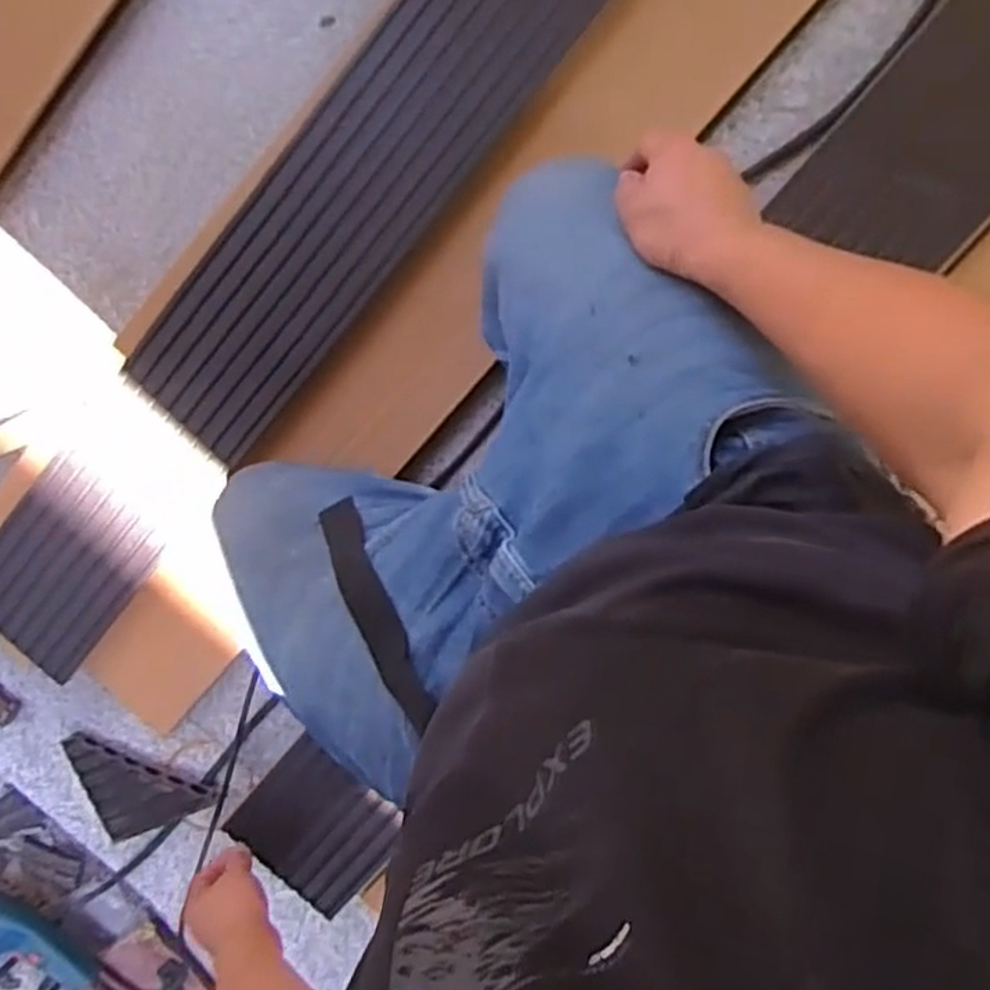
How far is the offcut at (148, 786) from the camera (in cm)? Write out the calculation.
Edge pixels: (61, 742), (212, 805)
Physical size ~ 17.7 cm
Size in pixels = sqrt((212 - 61)**2 + (805 - 742)**2) = 164 px
Focal length ~ 900 px
Distance from the camera = focal length * physical size / size in pixels = 900 * 17.7 / 164 = 97.1 cm
